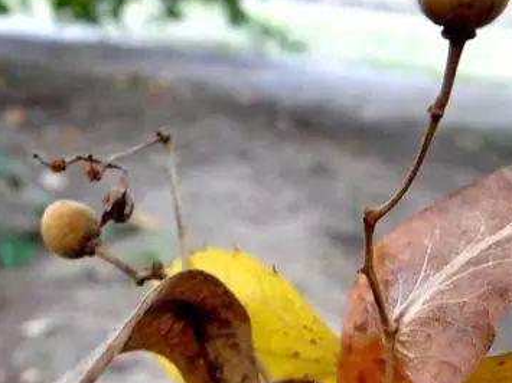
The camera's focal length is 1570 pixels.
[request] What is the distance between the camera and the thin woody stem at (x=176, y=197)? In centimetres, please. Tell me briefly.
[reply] Depth: 15.0 cm.
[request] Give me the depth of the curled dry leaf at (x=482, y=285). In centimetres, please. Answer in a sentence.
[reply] It's 13.8 cm away.
